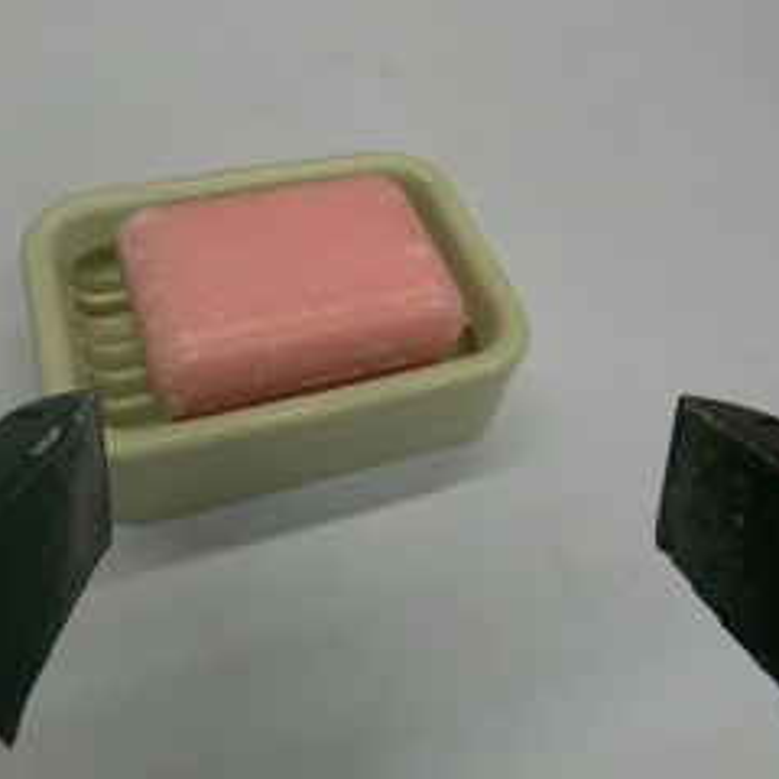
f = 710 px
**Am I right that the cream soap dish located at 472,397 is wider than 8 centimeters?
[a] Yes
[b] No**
a

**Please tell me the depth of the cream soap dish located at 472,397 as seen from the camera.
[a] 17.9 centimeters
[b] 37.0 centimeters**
a

